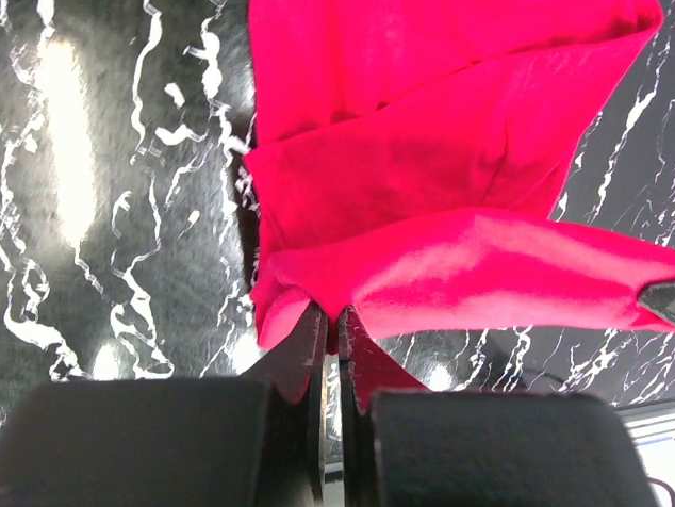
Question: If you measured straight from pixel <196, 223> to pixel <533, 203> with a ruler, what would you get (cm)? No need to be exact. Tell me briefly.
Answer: Somewhere around 24 cm.

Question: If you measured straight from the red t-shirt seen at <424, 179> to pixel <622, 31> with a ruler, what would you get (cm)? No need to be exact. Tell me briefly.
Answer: Somewhere around 15 cm.

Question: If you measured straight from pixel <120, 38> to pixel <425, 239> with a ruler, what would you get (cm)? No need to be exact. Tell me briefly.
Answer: Somewhere around 17 cm.

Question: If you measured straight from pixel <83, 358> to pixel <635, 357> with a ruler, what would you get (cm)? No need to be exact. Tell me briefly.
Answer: Somewhere around 57 cm.

